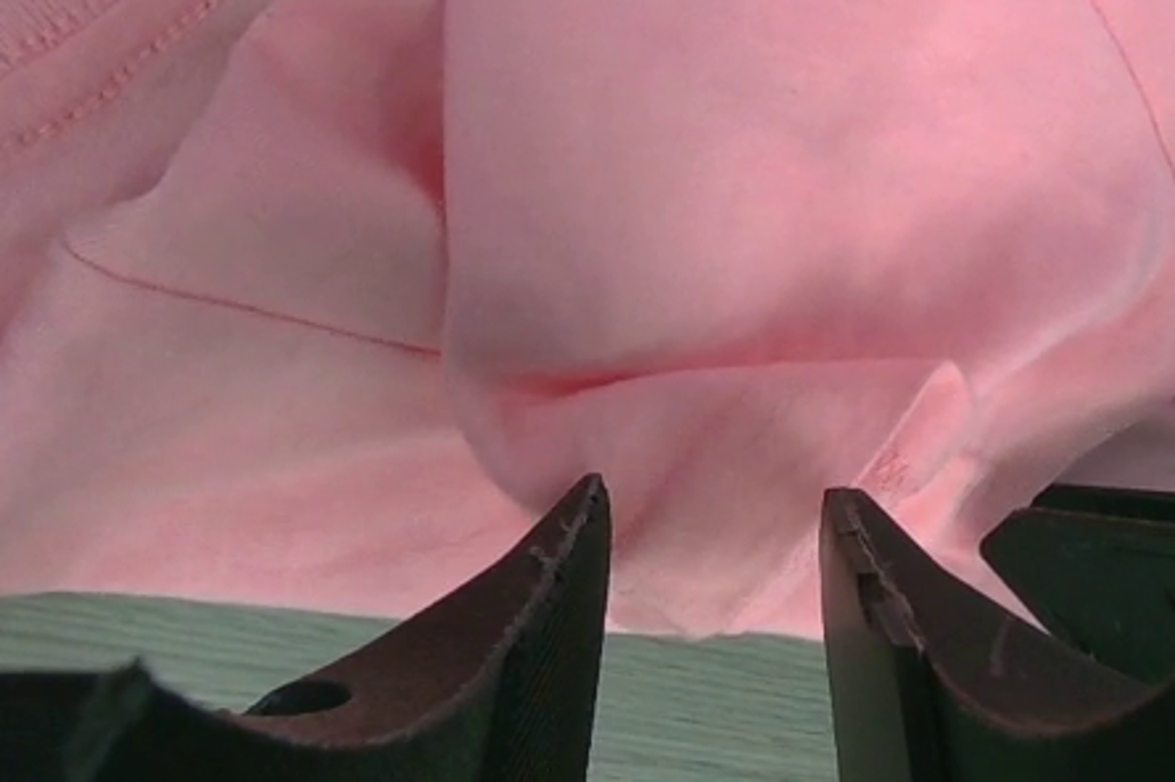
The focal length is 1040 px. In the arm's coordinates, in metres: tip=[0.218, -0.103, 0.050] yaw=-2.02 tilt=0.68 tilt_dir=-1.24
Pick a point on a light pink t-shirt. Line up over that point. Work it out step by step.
Light pink t-shirt: at (421, 133)
Spot straight below the gripper: (646, 433)
Offset right in the picture ~ -0.030 m
Offset up in the picture ~ 0.051 m
Picture right, in the arm's axes = (cos(yaw), sin(yaw)) = (cos(-2.02), sin(-2.02)) = (-0.434, -0.901)
Picture up, in the arm's axes = (-sin(yaw), cos(yaw)) = (0.901, -0.434)
Move = offset right * picture right + offset up * picture up = -0.030 * (-0.434, -0.901) + 0.051 * (0.901, -0.434) = (0.059, 0.005) m
Goal = tip + move = (0.218, -0.103) + (0.059, 0.005) = (0.277, -0.098) m
Length of the move = sqrt(0.059**2 + 0.005**2) = 0.059 m
Already lined up (within 0.02 m)? 0.059 >= 0.02, so no
